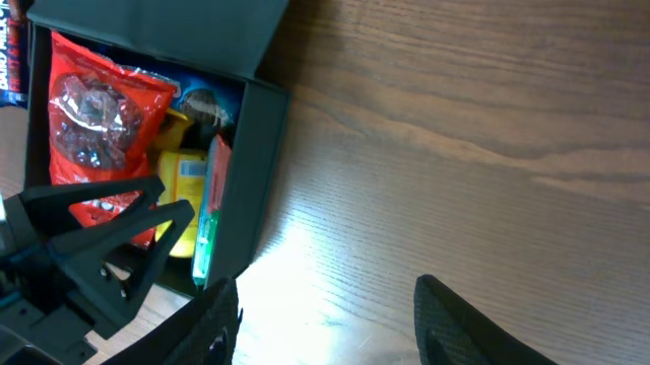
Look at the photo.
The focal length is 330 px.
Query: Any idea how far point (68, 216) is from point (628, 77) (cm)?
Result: 40.2
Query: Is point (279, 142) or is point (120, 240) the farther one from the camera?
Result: point (279, 142)
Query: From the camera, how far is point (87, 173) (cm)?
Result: 27.7
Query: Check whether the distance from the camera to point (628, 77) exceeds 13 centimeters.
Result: yes
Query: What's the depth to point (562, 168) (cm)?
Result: 25.5
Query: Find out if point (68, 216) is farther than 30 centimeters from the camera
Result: no
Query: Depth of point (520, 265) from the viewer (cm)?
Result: 27.4
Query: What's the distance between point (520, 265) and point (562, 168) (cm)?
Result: 8.5
